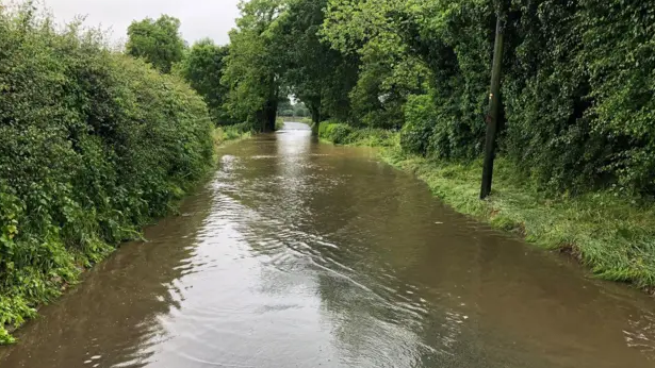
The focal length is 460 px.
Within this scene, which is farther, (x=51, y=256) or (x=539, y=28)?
(x=539, y=28)

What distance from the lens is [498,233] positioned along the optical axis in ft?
28.9

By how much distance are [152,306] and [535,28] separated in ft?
30.1

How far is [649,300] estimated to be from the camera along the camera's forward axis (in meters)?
5.60

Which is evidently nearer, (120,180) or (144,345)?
(144,345)

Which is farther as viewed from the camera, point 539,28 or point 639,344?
point 539,28

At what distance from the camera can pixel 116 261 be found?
6.94 metres

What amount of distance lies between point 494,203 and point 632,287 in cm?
417

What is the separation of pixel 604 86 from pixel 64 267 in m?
8.12

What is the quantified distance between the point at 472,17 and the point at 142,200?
9.08 m

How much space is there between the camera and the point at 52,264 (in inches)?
225

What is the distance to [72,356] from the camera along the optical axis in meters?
4.34

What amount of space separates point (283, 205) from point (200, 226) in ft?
8.60

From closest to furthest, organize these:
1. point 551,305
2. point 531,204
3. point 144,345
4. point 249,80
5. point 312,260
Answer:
point 144,345 < point 551,305 < point 312,260 < point 531,204 < point 249,80

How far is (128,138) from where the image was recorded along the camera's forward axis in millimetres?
8566

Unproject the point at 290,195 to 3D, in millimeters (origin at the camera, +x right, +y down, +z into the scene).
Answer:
(-1048, 314, 12887)

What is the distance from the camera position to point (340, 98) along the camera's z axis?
40.3 metres

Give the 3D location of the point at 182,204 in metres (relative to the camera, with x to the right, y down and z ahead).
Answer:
(-3.56, 0.51, 11.29)

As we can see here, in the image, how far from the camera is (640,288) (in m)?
5.89

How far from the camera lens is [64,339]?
4.63 m

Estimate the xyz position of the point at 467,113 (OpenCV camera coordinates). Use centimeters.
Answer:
(435, -221, 1426)

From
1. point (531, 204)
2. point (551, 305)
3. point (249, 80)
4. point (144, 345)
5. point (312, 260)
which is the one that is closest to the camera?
point (144, 345)

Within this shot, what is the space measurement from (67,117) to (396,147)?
17728 millimetres
